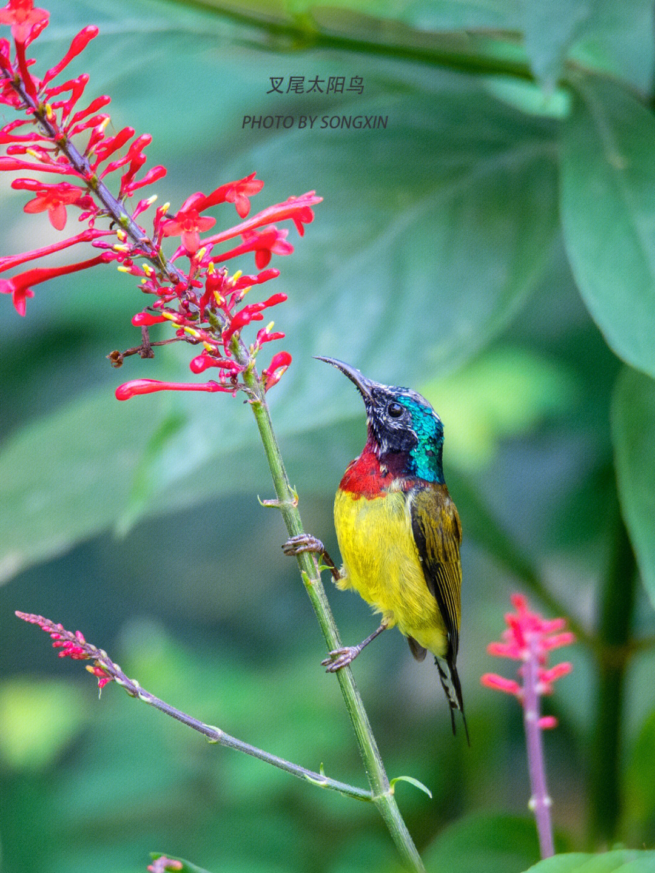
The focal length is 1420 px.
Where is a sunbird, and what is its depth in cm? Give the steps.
Location: (398, 530)
Edges: (379, 383), (453, 731)
Size in the image = √((453 − 379)² + (731 − 383)²) = 356 px
Actual size ≈ 9.2 cm
Distance from the camera = focal length × actual size / size in the image = 1420 × 9.2 / 356 = 36.7 cm
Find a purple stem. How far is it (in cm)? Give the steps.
Location: (535, 751)
Edges: (527, 634), (544, 857)
Size in the image = √((544 − 527)² + (857 − 634)²) = 224 px
Actual size ≈ 5.2 cm
Distance from the camera = focal length × actual size / size in the image = 1420 × 5.2 / 224 = 33.0 cm
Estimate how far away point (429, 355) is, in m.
0.483
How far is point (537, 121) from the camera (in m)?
0.557
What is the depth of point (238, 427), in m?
0.434
